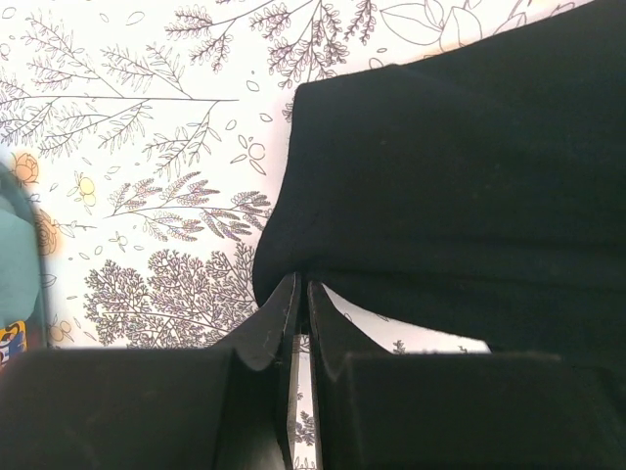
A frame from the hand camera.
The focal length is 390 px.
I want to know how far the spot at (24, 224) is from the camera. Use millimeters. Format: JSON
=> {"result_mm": 219}
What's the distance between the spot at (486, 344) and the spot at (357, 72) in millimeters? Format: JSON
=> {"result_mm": 129}
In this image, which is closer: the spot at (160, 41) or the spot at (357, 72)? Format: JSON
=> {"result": "spot at (357, 72)"}
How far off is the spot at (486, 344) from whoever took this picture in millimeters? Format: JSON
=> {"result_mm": 167}
